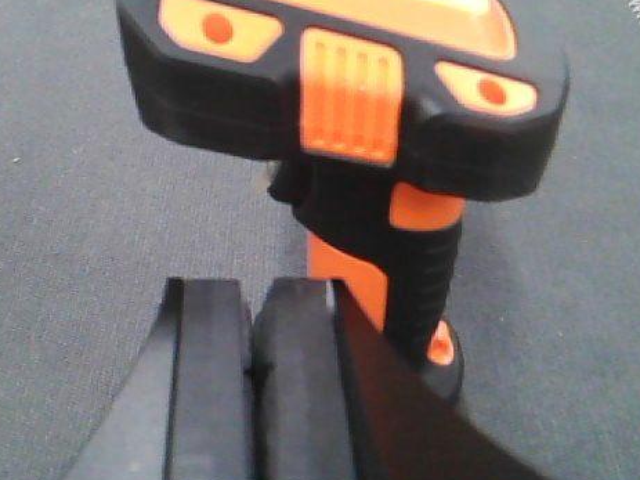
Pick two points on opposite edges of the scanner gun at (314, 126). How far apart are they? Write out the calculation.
Real size ≈ 8.5 cm
Endpoints: (124, 52), (503, 200)
Size in the image = √((503 - 124)² + (200 - 52)²) = 407 px
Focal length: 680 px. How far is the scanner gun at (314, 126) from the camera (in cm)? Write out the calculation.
Distance from the camera = focal length · real size / size in the image = 680 · 8.5 / 407 = 14.2 cm
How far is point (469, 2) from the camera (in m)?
0.154
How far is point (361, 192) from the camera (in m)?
0.165
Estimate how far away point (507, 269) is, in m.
0.301
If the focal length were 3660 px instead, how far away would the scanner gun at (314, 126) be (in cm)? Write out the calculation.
Distance from the camera = focal length · real size / size in the image = 3660 · 8.5 / 407 = 76.4 cm
